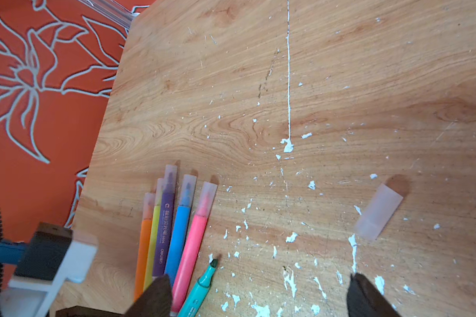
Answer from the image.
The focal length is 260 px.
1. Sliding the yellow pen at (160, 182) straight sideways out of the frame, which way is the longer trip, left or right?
right
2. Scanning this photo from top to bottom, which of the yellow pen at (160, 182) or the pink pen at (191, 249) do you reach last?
the pink pen
